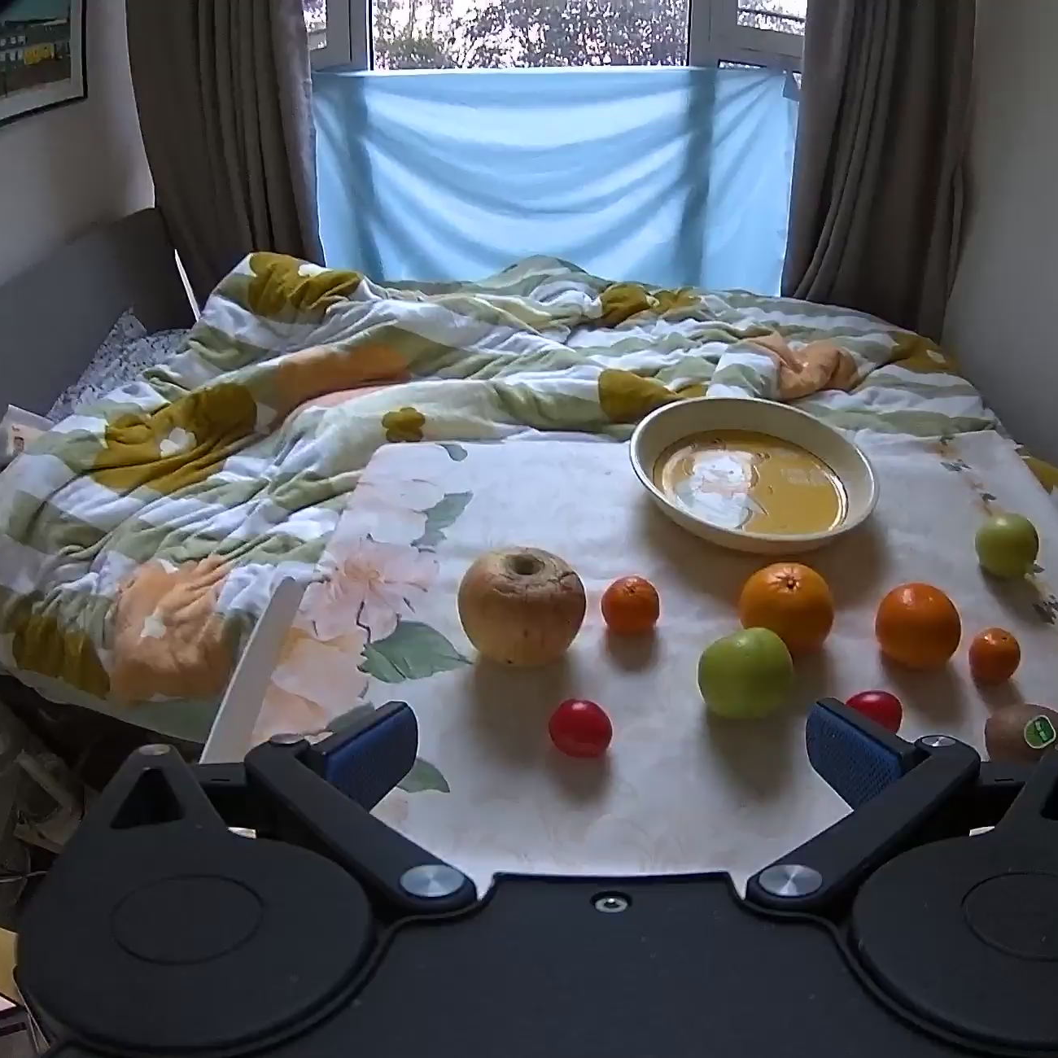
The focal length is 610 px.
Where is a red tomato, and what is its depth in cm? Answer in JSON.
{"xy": [580, 725], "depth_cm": 29.9}
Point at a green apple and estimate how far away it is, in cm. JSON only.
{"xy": [743, 674], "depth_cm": 30.6}
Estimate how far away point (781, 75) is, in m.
1.14
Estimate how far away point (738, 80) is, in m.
1.16
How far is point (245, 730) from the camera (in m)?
0.29
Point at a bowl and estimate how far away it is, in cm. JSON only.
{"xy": [680, 420], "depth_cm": 51.6}
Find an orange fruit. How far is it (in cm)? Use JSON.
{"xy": [789, 601], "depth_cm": 33.8}
